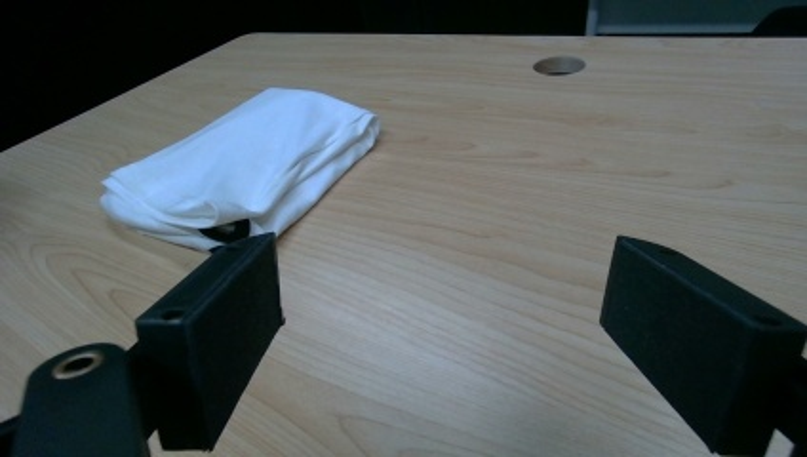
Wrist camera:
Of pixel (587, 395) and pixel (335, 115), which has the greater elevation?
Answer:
Pixel (335, 115) is higher.
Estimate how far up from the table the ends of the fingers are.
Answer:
The tips are 3.7 inches up.
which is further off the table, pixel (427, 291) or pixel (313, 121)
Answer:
It's pixel (313, 121).
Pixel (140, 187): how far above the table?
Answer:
It's 0.9 inches up.
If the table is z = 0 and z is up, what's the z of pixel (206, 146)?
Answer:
Its height is 1.1 inches.
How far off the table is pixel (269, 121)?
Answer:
Its height is 1.1 inches.
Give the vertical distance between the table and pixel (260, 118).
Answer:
It's 1.2 inches up.
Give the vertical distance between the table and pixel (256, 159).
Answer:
Its height is 0.9 inches.
